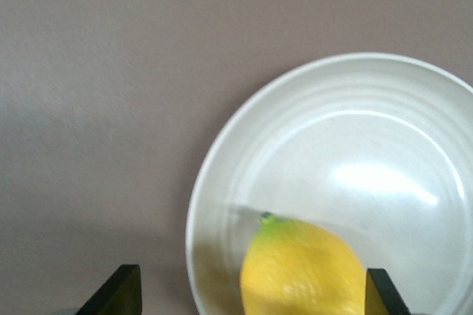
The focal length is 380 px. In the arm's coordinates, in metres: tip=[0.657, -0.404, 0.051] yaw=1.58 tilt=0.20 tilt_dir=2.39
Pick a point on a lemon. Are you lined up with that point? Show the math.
Lemon: pixel (304, 300)
Going straight down, the gripper lands at: (253, 281)
Error right in the picture ≈ 0.021 m
Error up in the picture ≈ -0.005 m
Picture right, in the arm's axes = (cos(yaw), sin(yaw)) = (cos(1.58), sin(1.58)) = (-0.009, 1.000)
Picture up, in the arm's axes = (-sin(yaw), cos(yaw)) = (-1.000, -0.009)
Move = error right * picture right + error up * picture up = 0.021 * (-0.009, 1.000) + (-0.005) * (-1.000, -0.009) = (0.005, 0.021) m
Goal = tip + move = (0.657, -0.404) + (0.005, 0.021) = (0.662, -0.383) m
Length of the move = sqrt(0.005^2 + 0.021^2) = 0.022 m
Lined up (within 0.02 m)? 0.022 >= 0.02, so no
